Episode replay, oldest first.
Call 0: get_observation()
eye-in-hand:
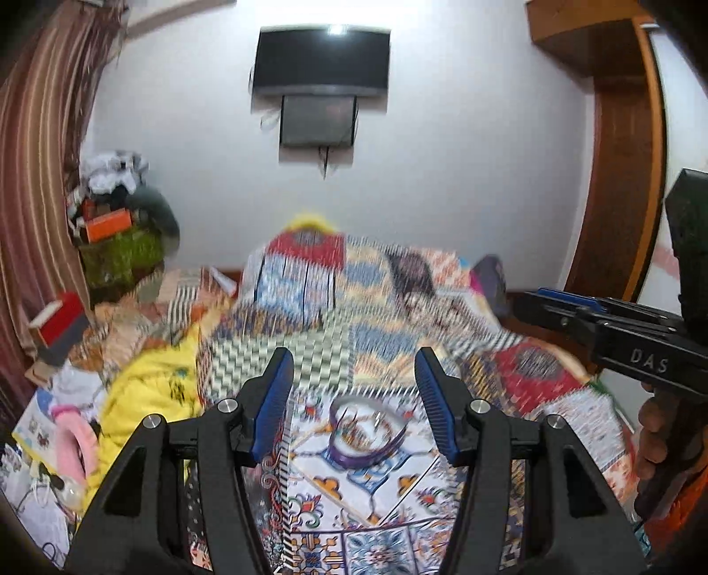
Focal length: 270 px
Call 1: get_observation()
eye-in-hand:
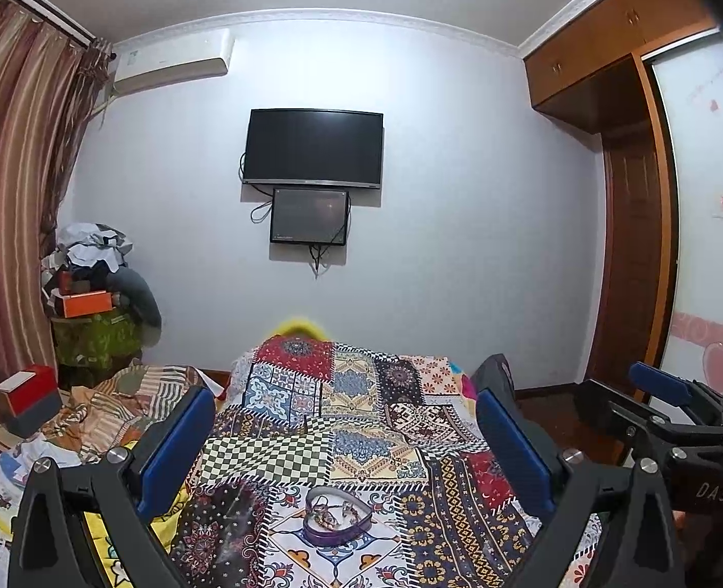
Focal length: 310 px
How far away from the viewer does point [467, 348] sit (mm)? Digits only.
1822
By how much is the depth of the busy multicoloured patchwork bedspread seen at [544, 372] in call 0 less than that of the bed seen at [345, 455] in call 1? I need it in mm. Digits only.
129
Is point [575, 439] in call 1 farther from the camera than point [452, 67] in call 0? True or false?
true
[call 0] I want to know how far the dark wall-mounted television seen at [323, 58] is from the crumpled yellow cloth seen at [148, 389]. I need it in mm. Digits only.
1558
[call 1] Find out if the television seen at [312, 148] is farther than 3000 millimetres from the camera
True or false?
false
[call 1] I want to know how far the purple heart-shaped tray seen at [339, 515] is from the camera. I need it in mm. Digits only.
360
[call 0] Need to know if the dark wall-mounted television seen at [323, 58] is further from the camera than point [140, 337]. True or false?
true
